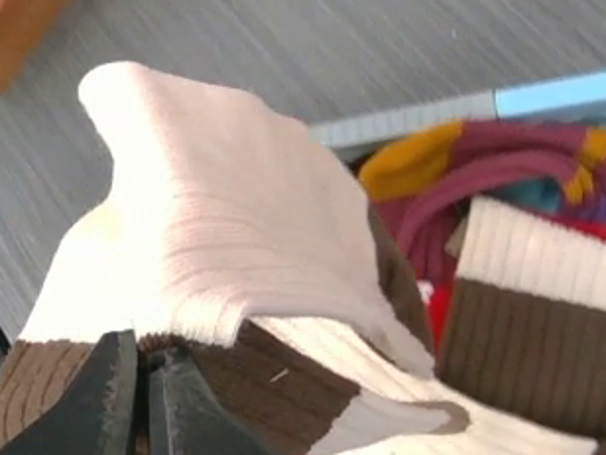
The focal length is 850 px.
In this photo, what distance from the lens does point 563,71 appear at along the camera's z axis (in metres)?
0.437

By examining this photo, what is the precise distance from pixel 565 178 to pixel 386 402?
0.204 metres

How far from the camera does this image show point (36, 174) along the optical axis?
0.511 metres

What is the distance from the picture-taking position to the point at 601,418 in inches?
12.57

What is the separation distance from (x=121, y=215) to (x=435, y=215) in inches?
8.61

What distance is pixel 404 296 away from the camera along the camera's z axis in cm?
21.0

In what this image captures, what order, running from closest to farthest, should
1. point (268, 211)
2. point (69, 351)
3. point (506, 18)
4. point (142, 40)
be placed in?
point (69, 351) → point (268, 211) → point (506, 18) → point (142, 40)

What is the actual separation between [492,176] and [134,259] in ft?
0.756

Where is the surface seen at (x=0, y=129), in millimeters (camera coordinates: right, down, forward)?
(-194, -64, 525)

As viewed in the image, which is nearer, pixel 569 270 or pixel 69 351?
pixel 69 351

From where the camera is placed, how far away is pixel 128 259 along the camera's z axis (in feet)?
0.511

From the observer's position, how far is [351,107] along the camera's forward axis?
46.3 centimetres

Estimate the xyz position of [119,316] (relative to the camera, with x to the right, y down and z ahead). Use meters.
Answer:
(-0.033, 0.016, 0.148)

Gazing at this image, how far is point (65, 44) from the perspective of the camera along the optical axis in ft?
1.710

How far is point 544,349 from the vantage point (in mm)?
328

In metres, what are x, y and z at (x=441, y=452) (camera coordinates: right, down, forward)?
(0.048, 0.081, 0.316)

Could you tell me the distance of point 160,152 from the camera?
17.5 centimetres

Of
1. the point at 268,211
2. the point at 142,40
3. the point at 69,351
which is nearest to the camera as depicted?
the point at 69,351

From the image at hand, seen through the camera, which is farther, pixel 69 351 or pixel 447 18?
pixel 447 18

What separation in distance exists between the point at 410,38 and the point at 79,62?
0.200m

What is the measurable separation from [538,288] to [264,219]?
19.0 cm

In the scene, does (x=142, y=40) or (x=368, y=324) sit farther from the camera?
(x=142, y=40)

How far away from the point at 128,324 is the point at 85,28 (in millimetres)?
413
